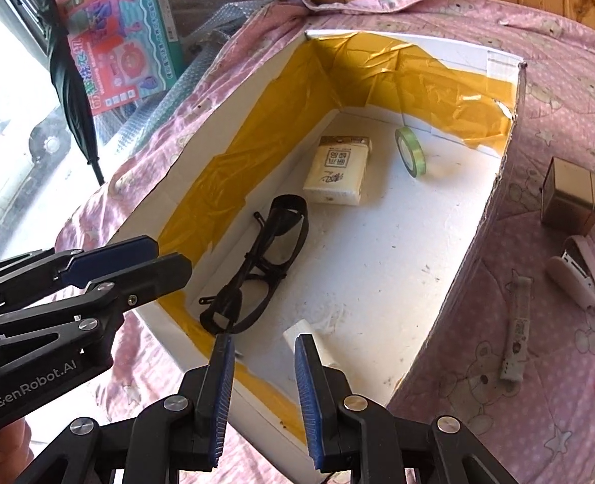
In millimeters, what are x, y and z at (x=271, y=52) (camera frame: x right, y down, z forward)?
(-40, -364, 518)

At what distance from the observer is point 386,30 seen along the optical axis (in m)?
0.433

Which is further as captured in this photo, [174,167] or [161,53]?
[161,53]

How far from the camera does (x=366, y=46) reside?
0.258 metres

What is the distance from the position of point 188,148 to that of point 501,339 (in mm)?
296

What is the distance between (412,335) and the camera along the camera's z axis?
223mm

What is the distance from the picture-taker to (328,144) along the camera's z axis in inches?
12.46

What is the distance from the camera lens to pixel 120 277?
0.121m

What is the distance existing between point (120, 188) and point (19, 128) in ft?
13.481

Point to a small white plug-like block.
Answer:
(322, 352)

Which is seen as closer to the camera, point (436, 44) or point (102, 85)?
point (436, 44)

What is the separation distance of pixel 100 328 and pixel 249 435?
0.074m

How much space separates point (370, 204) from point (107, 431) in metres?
0.276

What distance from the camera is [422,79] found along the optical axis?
0.256 m

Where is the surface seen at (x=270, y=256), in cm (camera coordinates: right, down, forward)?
(-2.6, 1.3, 29.2)

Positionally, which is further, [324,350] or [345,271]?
[345,271]

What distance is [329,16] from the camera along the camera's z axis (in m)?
0.533

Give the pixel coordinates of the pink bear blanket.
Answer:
(568, 408)

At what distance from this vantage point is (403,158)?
0.297 metres
